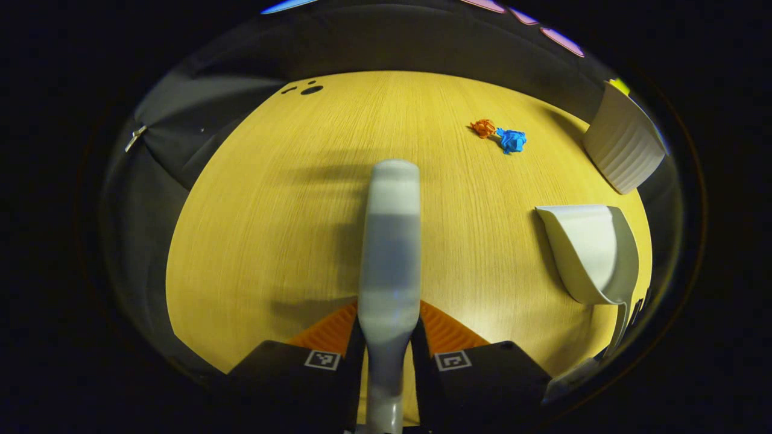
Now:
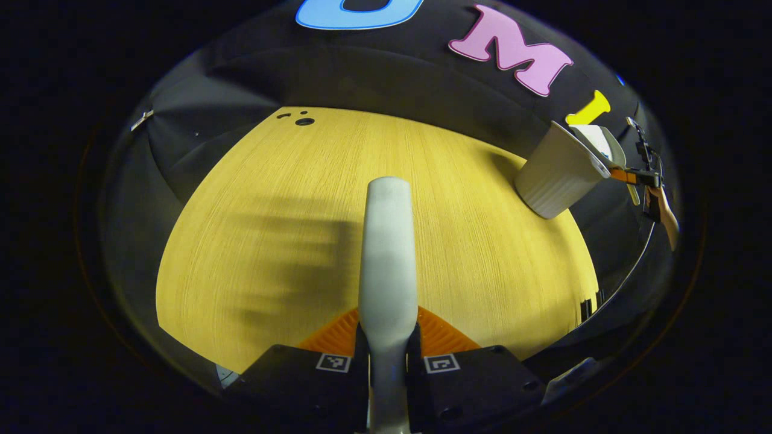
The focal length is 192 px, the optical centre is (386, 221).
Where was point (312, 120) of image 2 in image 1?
[320, 87]
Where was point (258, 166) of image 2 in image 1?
[255, 143]
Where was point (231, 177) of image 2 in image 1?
[230, 160]
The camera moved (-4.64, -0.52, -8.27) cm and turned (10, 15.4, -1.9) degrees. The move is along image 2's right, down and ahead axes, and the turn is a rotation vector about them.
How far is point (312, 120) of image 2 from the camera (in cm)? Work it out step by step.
In image 1: (320, 87)
Lens distortion: too large to triangulate
Depth ≈ 41.6 cm
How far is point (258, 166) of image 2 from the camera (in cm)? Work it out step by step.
In image 1: (255, 143)
Lens distortion: too large to triangulate
Depth ≈ 29.0 cm
